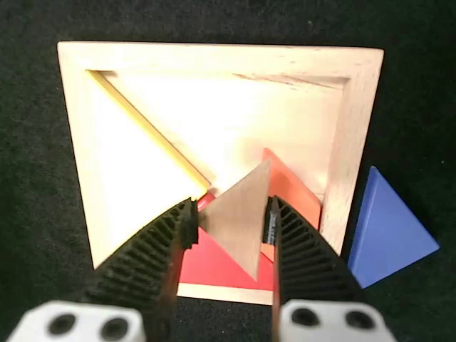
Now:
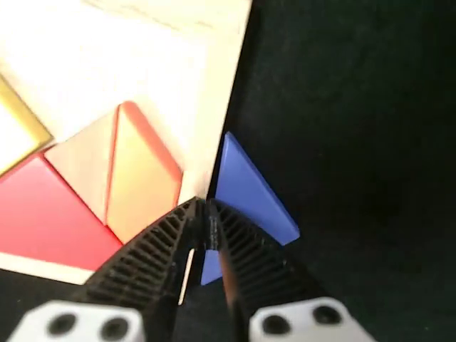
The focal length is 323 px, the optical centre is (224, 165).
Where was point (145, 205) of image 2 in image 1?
hidden
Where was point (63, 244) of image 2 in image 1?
[226, 270]
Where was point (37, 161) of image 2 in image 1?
[204, 206]
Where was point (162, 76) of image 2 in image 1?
[303, 122]
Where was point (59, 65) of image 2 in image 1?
[217, 128]
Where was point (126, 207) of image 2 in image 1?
hidden
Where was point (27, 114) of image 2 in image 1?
[193, 170]
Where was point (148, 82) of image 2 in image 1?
[291, 129]
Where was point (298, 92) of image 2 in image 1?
[425, 114]
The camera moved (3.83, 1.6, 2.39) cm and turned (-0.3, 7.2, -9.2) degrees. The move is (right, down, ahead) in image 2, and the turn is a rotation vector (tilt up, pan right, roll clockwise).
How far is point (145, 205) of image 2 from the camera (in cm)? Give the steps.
Same point in image 1: hidden, so can't triangulate
Estimated depth ~ 12.2 cm
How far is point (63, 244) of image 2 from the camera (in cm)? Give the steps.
Same point in image 1: (226, 270)
Lens distortion: small
Without the rotation = (226, 270) rotated by (0.3, -7.2, 9.2) degrees = (169, 265)
Parallax in x = 169 - 63 = 106 px
Pixels from centre = 169 - 224 = -55 px
Depth = (focal length * move right - pixels from centre * move ahead) / parallax = (323 * 3.83 - (-55) * 2.39) / 106 = (1237.09 - (-131.45)) / 106 = 1368.54 / 106 = 12.9 cm
